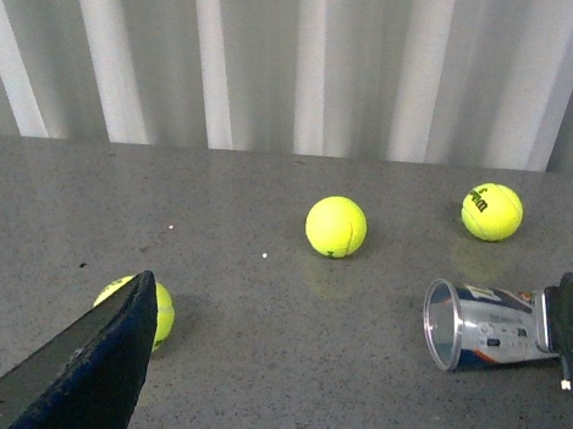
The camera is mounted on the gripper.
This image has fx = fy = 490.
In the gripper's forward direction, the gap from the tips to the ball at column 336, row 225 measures 0.357 m.
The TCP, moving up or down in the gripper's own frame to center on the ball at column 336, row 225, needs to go 0.225 m down.
